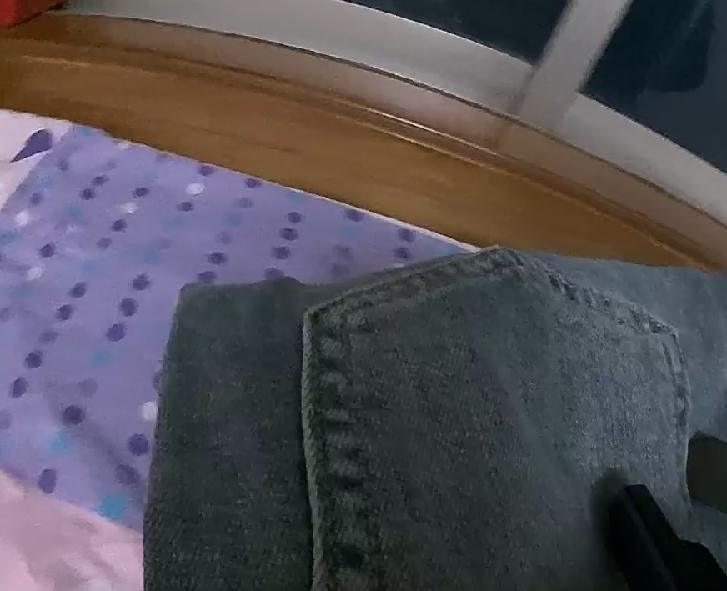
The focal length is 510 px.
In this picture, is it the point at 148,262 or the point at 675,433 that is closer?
the point at 675,433

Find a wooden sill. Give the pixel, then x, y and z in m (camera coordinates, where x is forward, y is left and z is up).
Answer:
(310, 76), at (0.391, 0.049, 0.177)

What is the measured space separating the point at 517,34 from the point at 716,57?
19.4cm

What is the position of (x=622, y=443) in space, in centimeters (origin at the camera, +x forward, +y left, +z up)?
(10.4, -5.9, -3.3)

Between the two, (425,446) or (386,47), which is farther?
(386,47)

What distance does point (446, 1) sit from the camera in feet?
1.379

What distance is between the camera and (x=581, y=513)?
0.303 feet

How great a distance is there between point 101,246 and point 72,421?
0.126 m

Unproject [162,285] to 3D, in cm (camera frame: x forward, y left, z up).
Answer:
(29.9, 12.3, 0.9)

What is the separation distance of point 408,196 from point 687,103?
293 millimetres

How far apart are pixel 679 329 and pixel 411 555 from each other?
9.8 cm

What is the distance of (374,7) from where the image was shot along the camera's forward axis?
0.439m

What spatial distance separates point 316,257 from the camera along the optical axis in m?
0.343

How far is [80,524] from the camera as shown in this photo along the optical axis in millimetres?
194

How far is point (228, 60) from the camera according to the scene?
385mm

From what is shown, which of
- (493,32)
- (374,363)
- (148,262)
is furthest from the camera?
(493,32)

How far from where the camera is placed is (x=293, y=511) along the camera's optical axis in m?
0.083

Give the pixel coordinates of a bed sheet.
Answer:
(18, 343)

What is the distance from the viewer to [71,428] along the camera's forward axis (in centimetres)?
22.5
